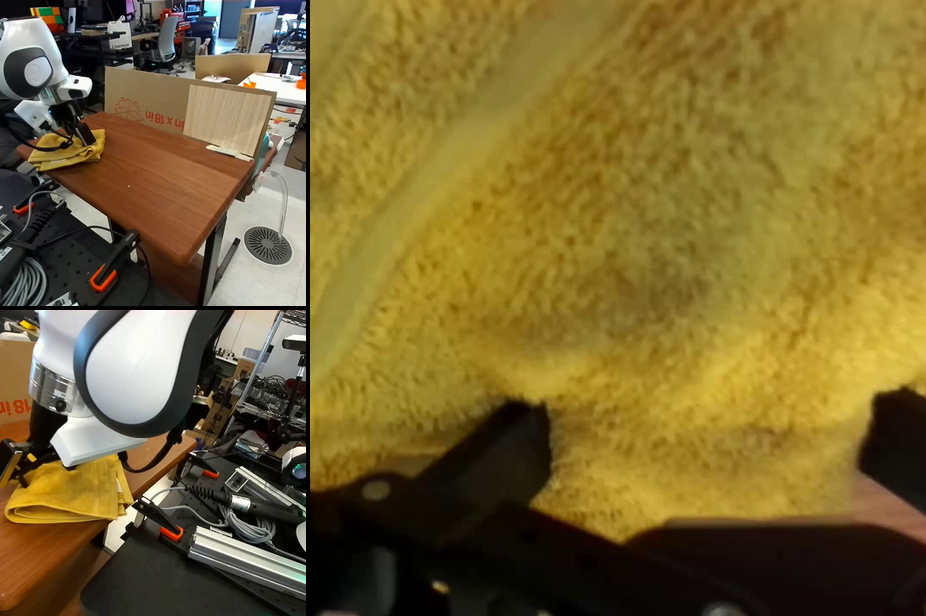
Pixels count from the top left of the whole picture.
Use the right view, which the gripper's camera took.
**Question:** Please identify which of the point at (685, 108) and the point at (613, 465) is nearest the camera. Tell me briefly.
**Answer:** Should be the point at (685, 108).

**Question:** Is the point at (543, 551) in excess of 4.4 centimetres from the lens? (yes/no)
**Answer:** yes

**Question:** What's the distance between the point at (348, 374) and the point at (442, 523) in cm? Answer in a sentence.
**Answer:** The distance is about 4.5 centimetres.

